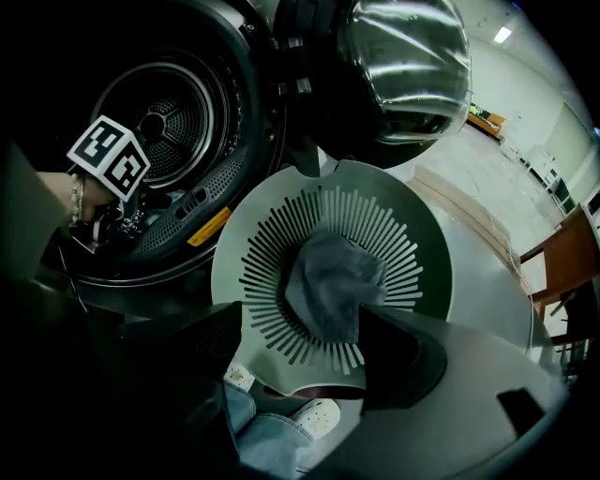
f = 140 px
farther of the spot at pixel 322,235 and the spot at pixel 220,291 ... The spot at pixel 322,235
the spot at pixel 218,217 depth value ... 24 cm
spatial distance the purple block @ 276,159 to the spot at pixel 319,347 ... Not in this picture
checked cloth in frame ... No
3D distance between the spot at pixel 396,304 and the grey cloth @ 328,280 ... 14 cm
